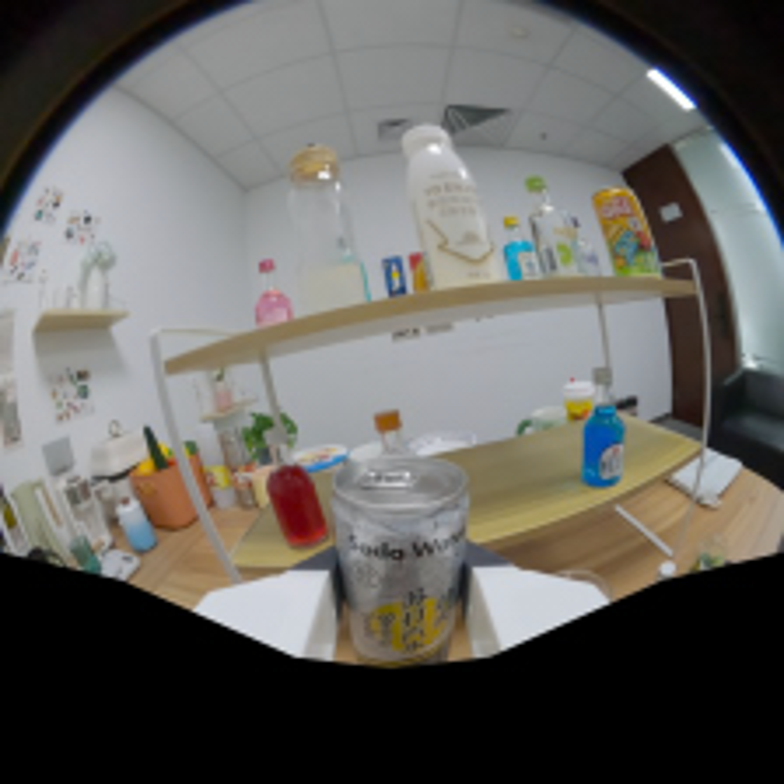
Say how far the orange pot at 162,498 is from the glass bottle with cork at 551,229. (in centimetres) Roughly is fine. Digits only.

80

